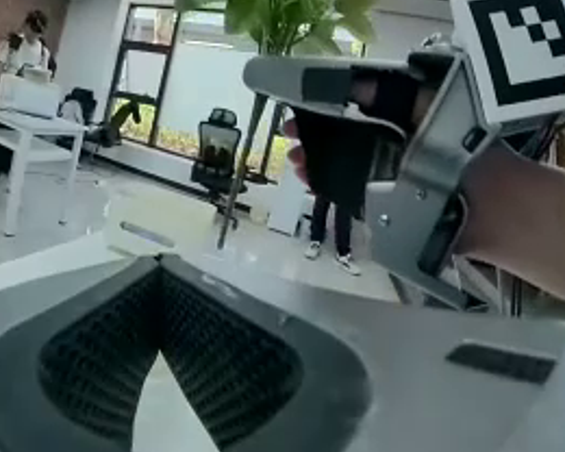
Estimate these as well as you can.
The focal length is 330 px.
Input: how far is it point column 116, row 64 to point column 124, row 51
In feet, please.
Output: 0.8
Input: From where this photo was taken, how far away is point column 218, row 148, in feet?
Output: 11.1
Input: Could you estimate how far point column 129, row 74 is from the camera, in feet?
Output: 12.9
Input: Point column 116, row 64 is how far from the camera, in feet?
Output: 12.4
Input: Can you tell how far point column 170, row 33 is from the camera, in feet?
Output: 12.3
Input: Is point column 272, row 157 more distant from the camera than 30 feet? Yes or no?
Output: No
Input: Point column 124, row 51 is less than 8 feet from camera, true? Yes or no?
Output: No
